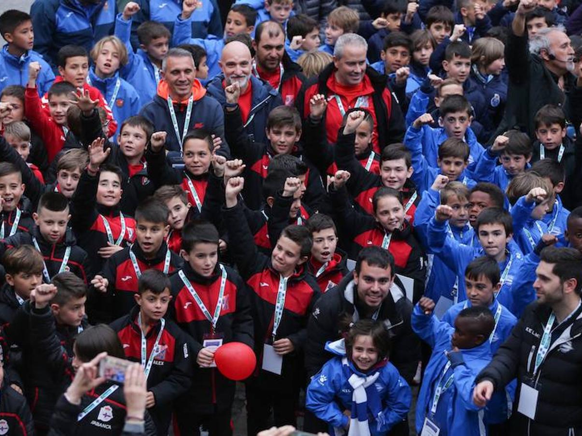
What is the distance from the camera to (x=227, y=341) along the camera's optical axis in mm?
16575

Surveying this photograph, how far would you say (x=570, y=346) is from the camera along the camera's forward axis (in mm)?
14486

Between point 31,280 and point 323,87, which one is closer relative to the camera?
point 31,280

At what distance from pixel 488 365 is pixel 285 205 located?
11.0ft

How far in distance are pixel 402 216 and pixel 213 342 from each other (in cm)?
236

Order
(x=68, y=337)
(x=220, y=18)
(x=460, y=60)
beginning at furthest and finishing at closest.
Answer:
(x=220, y=18), (x=460, y=60), (x=68, y=337)

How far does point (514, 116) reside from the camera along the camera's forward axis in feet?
73.5

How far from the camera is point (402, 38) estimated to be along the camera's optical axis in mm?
23261

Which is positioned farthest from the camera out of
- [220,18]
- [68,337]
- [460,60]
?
[220,18]

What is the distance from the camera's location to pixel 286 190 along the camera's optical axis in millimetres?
17704

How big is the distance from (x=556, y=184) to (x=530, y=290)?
8.86 feet

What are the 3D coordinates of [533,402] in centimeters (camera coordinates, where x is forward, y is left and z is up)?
(1481, -153, -116)

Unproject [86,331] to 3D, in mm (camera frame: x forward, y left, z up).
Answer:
(14536, 1270, -702)

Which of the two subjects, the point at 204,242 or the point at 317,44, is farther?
the point at 317,44

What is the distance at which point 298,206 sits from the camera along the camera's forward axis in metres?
18.3

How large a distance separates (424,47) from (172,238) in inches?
262

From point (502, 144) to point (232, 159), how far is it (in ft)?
7.47

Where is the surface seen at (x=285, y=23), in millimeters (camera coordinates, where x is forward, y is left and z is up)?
(25344, 55, 2108)

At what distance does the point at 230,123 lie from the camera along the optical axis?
63.9ft

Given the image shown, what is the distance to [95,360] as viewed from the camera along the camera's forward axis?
10922 millimetres

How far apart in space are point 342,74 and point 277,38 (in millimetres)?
943

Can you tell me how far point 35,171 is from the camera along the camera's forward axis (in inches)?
765

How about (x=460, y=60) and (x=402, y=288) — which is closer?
(x=402, y=288)
